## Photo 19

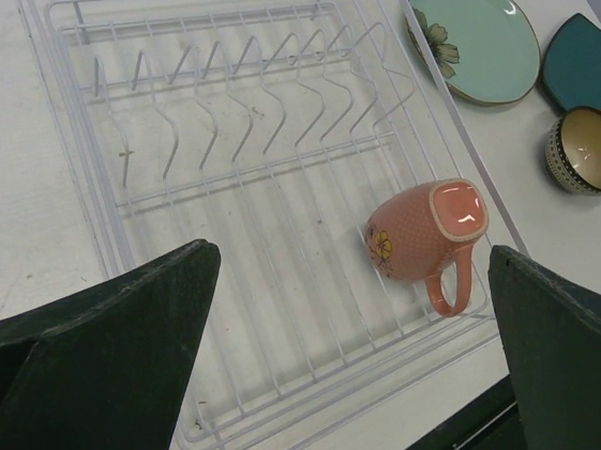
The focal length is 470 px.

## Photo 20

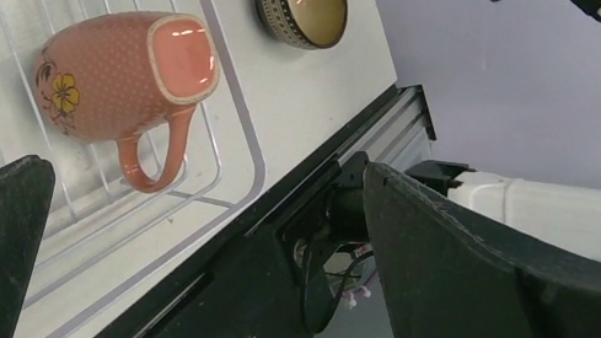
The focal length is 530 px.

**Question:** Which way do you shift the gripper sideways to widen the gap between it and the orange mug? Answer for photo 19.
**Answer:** left

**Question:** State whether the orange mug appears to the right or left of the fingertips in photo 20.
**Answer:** left

